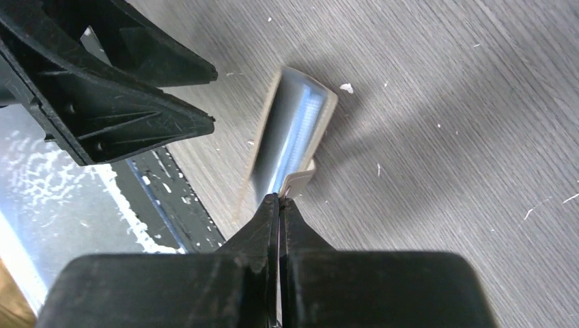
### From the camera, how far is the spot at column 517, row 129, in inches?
6.9 in.

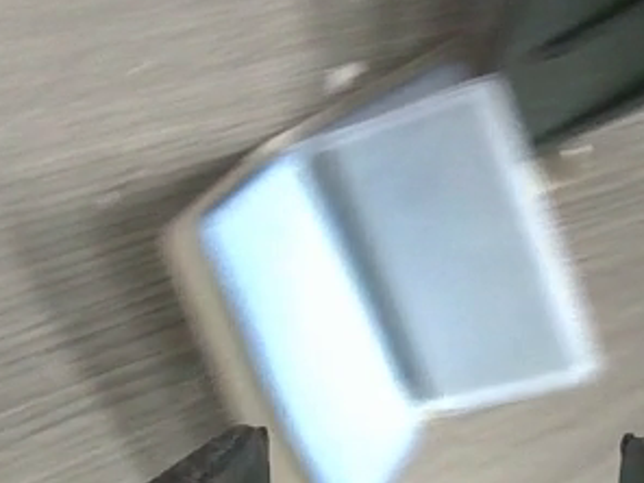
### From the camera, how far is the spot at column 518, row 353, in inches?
10.9 in.

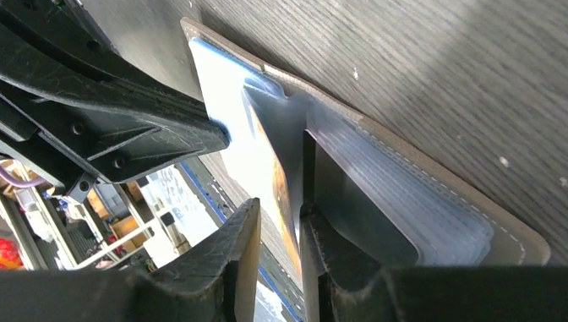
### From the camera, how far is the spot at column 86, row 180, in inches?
8.2 in.

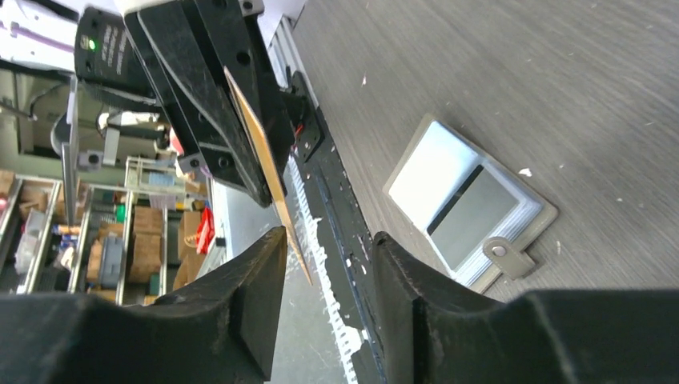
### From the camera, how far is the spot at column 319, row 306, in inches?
19.9 in.

